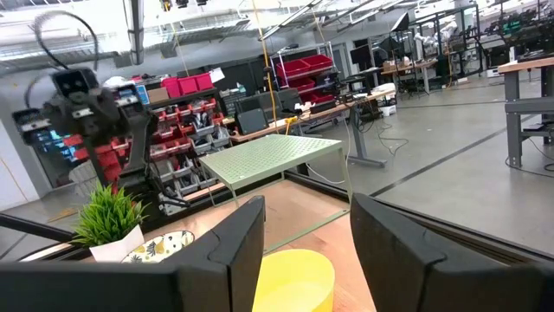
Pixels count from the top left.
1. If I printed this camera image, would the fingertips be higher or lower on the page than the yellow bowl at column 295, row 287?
higher
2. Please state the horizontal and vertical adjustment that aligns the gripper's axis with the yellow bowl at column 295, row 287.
1.1 centimeters to the right, then 23.0 centimeters down
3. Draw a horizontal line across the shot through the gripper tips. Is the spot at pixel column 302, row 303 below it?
yes
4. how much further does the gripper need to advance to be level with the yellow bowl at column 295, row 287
roughly 18.3 centimeters
